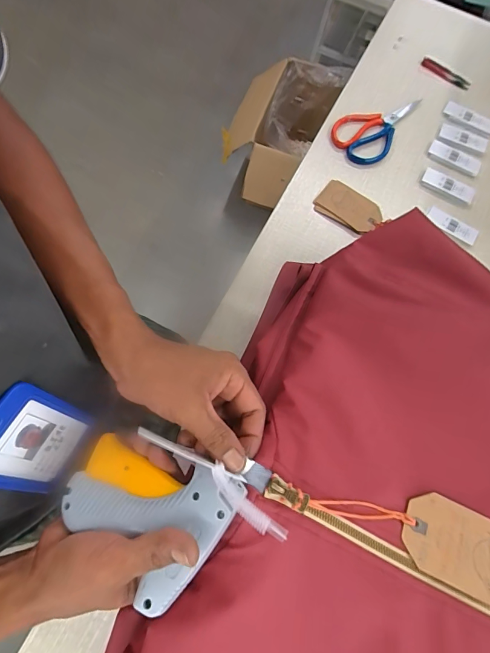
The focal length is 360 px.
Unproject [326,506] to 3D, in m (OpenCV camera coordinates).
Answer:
(0.062, 0.136, 0.269)

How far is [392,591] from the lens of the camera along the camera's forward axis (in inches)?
10.30

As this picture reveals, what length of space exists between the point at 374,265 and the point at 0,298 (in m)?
0.32

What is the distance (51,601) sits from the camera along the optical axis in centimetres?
21.9

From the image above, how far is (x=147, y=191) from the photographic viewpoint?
1.91 meters

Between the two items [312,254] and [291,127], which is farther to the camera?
[291,127]

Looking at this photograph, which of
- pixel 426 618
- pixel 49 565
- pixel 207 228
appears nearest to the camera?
pixel 49 565

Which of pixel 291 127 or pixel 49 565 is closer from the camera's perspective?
pixel 49 565

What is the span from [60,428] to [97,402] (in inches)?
1.50

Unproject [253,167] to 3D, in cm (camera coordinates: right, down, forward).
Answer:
(2.9, -52.5, 117.3)

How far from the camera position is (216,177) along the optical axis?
1.57m

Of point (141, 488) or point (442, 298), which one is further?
point (442, 298)

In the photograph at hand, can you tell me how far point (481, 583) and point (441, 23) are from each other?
89.6 cm

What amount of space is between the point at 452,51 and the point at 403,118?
0.24m

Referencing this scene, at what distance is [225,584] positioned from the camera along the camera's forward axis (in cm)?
25.1

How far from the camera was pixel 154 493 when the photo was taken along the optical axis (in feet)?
0.85

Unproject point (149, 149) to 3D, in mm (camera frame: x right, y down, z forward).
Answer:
(-481, -887, 1786)

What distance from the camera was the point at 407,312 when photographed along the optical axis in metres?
0.34

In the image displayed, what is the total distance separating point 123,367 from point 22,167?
0.544 ft

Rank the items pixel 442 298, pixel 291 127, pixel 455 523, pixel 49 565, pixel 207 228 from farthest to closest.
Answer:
pixel 207 228
pixel 291 127
pixel 442 298
pixel 455 523
pixel 49 565

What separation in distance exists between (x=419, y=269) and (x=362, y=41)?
1604 millimetres

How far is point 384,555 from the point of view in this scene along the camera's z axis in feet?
0.90

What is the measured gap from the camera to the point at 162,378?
0.26 meters
